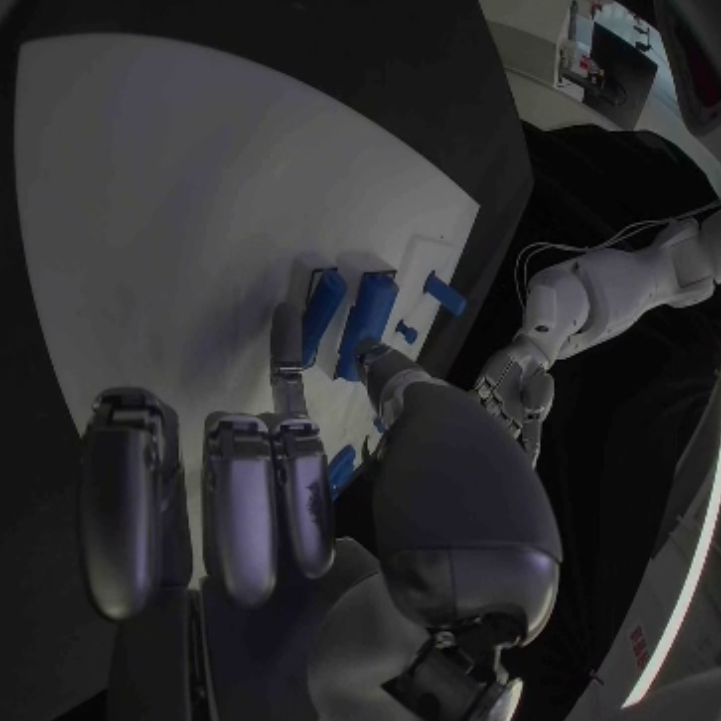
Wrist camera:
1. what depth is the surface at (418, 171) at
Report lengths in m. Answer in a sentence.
Looking through the camera, the surface at (418, 171) is about 0.186m away.
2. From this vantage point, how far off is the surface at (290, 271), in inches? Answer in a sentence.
The surface at (290, 271) sits 5.5in from the camera.
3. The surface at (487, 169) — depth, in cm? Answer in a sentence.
The z-distance from the camera to the surface at (487, 169) is 29.2cm.
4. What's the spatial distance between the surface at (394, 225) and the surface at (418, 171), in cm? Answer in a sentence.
As the crow flies, the surface at (394, 225) to the surface at (418, 171) is 4.0cm.
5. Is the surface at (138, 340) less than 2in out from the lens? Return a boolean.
False
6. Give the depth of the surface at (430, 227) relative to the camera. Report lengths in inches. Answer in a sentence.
In this image, the depth of the surface at (430, 227) is roughly 9.5in.
